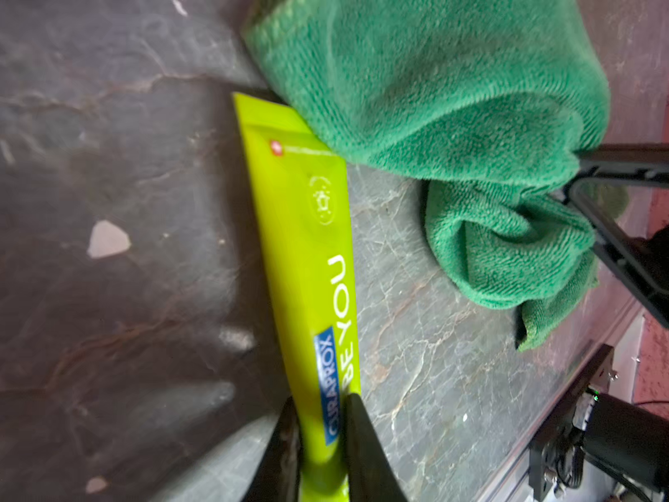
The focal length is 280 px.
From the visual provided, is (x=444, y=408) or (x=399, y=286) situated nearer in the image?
(x=399, y=286)

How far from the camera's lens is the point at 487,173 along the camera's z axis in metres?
0.100

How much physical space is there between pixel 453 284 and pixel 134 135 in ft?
0.509

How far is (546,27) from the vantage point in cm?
9.5

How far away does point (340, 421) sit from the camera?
84mm

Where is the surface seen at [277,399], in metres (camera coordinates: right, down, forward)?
(-0.021, 0.052, 0.105)

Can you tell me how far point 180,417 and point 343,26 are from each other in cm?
11.9

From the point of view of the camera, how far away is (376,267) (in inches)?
4.90

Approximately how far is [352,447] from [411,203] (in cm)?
9.4

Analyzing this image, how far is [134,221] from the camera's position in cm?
7.2

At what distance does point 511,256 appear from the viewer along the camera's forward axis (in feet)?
0.381

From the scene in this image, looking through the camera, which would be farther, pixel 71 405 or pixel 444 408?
pixel 444 408

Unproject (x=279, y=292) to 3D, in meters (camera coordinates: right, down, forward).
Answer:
(-0.015, 0.010, 0.075)

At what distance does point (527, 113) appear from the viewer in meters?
0.095

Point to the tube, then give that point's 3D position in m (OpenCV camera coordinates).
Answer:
(306, 243), at (-0.008, -0.002, 0.075)

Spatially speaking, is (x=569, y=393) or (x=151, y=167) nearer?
(x=151, y=167)

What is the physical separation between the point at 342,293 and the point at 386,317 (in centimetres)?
5.4

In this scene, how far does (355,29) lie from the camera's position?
81mm
